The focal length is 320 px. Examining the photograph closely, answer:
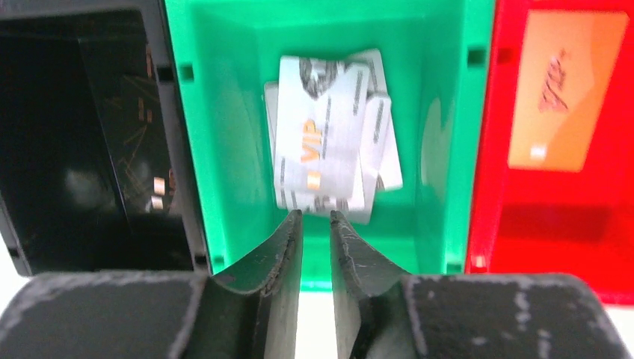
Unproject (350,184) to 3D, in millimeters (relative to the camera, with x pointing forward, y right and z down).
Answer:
(212, 21, 2)

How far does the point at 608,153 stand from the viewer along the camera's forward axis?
18.9 centimetres

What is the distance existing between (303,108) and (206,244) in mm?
98

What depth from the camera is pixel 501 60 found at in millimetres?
115

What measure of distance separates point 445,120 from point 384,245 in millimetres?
111

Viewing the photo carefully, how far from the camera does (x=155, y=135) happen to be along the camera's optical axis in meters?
0.223

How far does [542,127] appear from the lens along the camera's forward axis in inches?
7.41

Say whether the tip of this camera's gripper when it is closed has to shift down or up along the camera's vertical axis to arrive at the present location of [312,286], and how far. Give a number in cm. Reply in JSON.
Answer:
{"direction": "down", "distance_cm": 5.0}

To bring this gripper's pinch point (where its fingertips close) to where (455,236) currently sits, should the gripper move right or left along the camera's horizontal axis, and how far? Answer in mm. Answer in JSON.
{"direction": "right", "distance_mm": 62}

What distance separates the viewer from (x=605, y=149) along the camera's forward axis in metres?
0.189

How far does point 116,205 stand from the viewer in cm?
24.0

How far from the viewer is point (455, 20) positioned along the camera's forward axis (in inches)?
4.78

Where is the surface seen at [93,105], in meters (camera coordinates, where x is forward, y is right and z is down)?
(0.220, -0.156, -0.053)

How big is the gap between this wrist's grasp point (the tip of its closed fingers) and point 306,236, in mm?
87

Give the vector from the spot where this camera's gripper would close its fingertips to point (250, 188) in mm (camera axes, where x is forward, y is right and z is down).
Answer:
(38, -38, -14)

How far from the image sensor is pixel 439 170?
14.8cm

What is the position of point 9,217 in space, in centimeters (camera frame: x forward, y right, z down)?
(17.0, -16.5, 1.9)

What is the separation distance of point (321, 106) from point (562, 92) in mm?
138

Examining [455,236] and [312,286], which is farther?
[312,286]

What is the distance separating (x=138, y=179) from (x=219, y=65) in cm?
13.6

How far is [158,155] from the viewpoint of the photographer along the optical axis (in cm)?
22.8

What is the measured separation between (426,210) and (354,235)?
0.085 m

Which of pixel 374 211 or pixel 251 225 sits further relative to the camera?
pixel 374 211

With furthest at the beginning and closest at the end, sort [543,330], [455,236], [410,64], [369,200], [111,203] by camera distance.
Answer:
[111,203] → [369,200] → [410,64] → [455,236] → [543,330]

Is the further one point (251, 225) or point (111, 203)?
point (111, 203)

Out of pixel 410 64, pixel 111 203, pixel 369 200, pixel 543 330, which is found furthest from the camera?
pixel 111 203

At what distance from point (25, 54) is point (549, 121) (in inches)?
11.85
